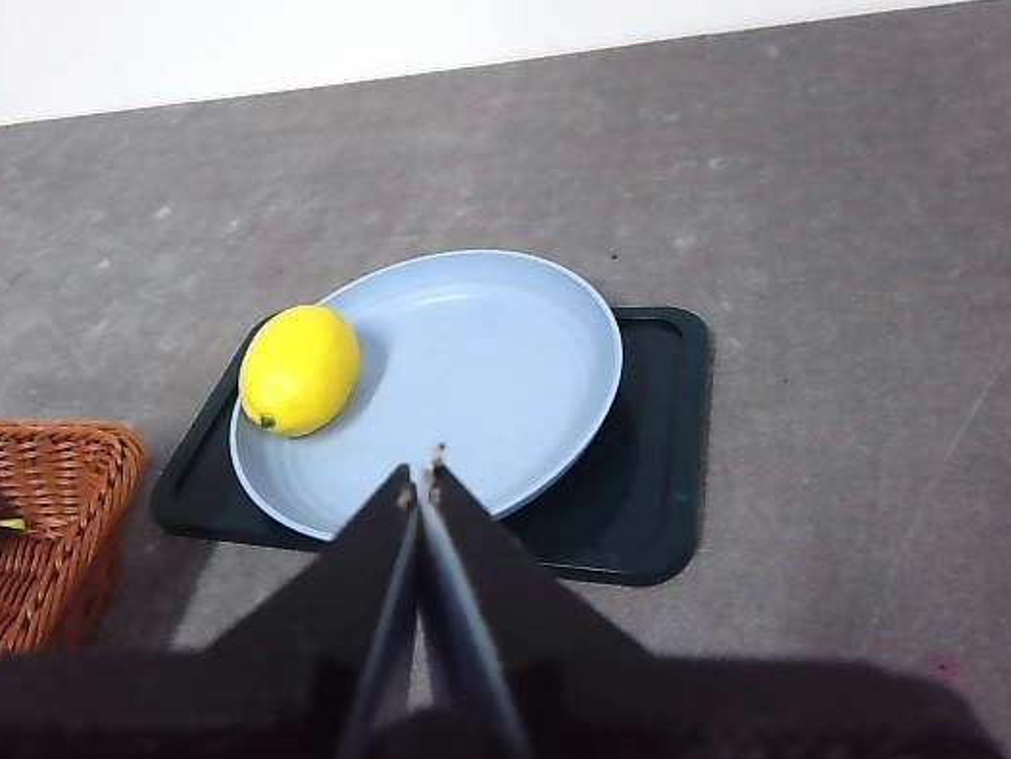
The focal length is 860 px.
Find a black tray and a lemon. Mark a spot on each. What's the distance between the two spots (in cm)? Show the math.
Black tray: at (617, 519), depth ≈ 36.7 cm
Lemon: at (300, 362), depth ≈ 42.3 cm
Gap across the image ≈ 15.6 cm
Depth gap = 42.3 − 36.7 = 5.6 cm
Straight-line distance = √(gap across the image² + depth gap²) = √(15.6² + 5.6²) = 16.6 cm
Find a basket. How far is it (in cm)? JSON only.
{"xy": [35, 590], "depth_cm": 34.4}
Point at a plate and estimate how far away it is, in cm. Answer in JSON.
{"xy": [493, 350], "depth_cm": 45.8}
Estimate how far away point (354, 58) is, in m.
0.797
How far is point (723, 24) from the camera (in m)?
0.698
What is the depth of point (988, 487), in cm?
34.4
